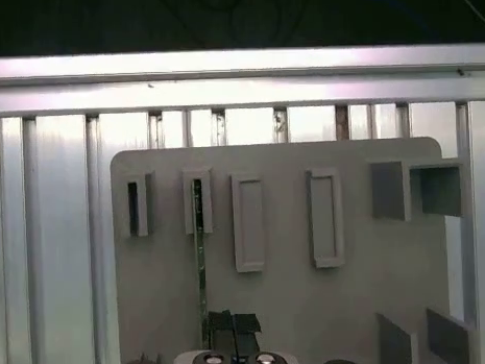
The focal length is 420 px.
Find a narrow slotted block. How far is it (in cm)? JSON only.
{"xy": [245, 185], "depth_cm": 24.5}
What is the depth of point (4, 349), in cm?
25.7
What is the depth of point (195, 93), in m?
0.26
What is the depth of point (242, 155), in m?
0.26
